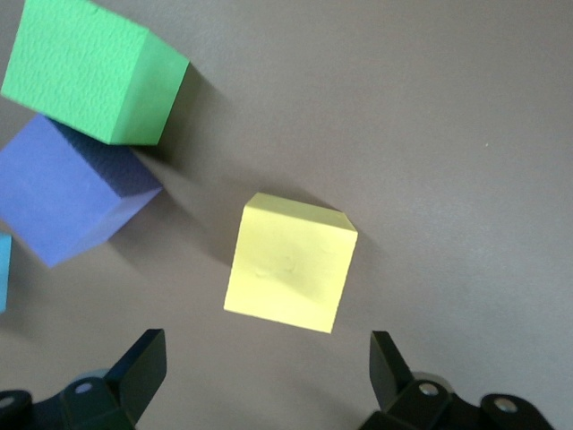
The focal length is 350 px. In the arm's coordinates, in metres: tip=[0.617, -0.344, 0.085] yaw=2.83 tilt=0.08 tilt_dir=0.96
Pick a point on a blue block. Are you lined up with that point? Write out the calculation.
Blue block: pixel (3, 269)
Where the gripper would land: (272, 320)
Offset right in the picture ≈ -0.200 m
Offset up in the picture ≈ 0.015 m
Picture right, in the arm's axes = (cos(yaw), sin(yaw)) = (cos(2.83), sin(2.83)) = (-0.952, 0.307)
Picture up, in the arm's axes = (-sin(yaw), cos(yaw)) = (-0.307, -0.952)
Move = offset right * picture right + offset up * picture up = -0.200 * (-0.952, 0.307) + 0.015 * (-0.307, -0.952) = (0.186, -0.076) m
Target = tip + move = (0.617, -0.344) + (0.186, -0.076) = (0.803, -0.420) m
Distance to move = sqrt(0.186^2 + (-0.076)^2) = 0.201 m
Lined up (within 0.02 m)? 0.201 >= 0.02, so no
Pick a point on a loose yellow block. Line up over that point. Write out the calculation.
Loose yellow block: pixel (288, 262)
Where the gripper would land: (272, 320)
Offset right in the picture ≈ 0.010 m
Offset up in the picture ≈ 0.034 m
Picture right, in the arm's axes = (cos(yaw), sin(yaw)) = (cos(2.83), sin(2.83)) = (-0.952, 0.307)
Picture up, in the arm's axes = (-sin(yaw), cos(yaw)) = (-0.307, -0.952)
Move = offset right * picture right + offset up * picture up = 0.010 * (-0.952, 0.307) + 0.034 * (-0.307, -0.952) = (-0.020, -0.029) m
Target = tip + move = (0.617, -0.344) + (-0.020, -0.029) = (0.597, -0.373) m
Distance to move = sqrt((-0.020)^2 + (-0.029)^2) = 0.035 m
Lined up before moving (within 0.02 m)? 0.035 >= 0.02, so no
